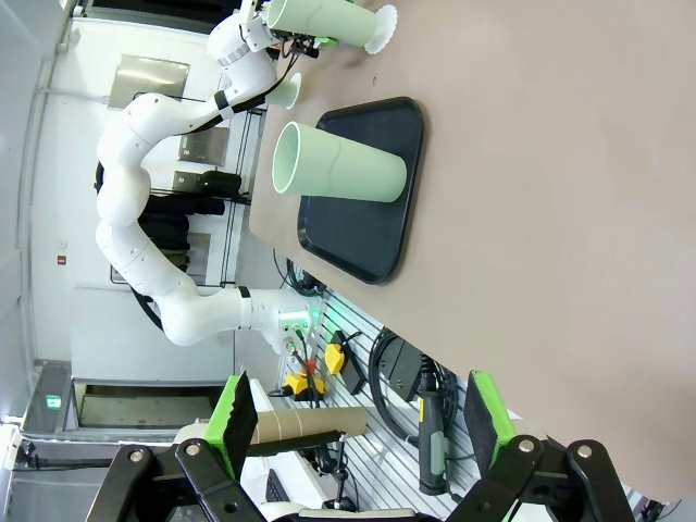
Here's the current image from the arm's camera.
<question>Is the cup at (315,162) small enough across to fit a 20 centimeters opening? Return a boolean.</question>
<answer>true</answer>
<question>the depth at the cup at (315,162) (centimetres)? Roughly is fine. Leave out the unit.</question>
<answer>43</answer>
<question>Actual length of the cup at (315,162), please. Measure in centimetres. Roughly is fine. Leave out the unit.</question>
<answer>17</answer>
<question>What distance separates the black tray at (353,234) from the camera (centimetres)? Roughly is fine. Leave out the unit.</question>
<answer>62</answer>
